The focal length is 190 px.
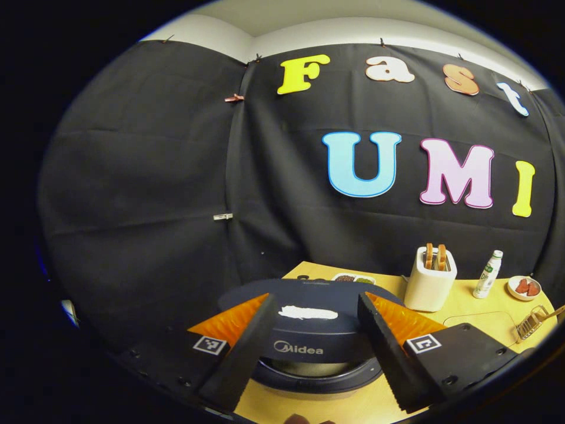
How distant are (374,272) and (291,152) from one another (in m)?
0.75

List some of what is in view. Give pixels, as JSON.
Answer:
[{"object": "cooker", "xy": [309, 338]}]

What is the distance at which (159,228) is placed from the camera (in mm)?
682

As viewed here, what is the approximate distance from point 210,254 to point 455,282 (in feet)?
3.77

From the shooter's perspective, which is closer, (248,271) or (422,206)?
(422,206)

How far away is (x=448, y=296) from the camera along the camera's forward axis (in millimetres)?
400

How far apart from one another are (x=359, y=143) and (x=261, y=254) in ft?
2.61

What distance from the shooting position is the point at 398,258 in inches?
26.75

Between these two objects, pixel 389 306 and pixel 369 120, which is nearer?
pixel 389 306

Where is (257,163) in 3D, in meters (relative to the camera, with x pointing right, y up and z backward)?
(-0.135, 0.282, -0.939)

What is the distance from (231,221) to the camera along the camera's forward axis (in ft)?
3.28

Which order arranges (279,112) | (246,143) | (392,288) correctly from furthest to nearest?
(246,143)
(279,112)
(392,288)

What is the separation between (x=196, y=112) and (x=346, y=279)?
1113 mm

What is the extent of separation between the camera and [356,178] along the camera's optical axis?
0.72m

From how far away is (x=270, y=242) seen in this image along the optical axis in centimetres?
96.1

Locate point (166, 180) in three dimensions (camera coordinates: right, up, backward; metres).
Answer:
(-0.511, 0.152, -0.694)

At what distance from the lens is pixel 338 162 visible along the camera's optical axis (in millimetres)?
747

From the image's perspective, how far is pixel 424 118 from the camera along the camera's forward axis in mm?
528
